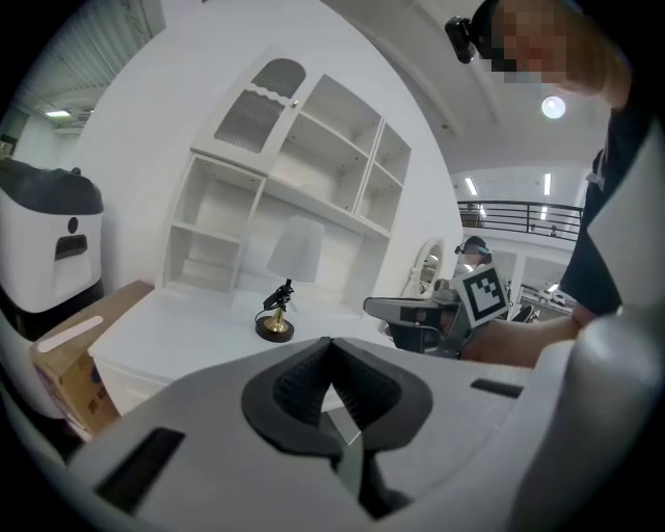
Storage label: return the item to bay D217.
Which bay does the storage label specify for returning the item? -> The label specifies bay D217.
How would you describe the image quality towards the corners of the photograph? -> The corners are darkened and the scene is visibly curved by a wide-angle lens.
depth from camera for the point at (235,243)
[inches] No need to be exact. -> 27 inches
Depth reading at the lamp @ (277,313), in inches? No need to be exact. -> 19 inches
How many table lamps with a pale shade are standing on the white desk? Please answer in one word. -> One
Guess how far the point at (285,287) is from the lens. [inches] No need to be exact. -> 18 inches
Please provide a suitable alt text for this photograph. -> A wide-angle view past a black gripper shows a white desk with shelving and a small lamp, with people at the right.
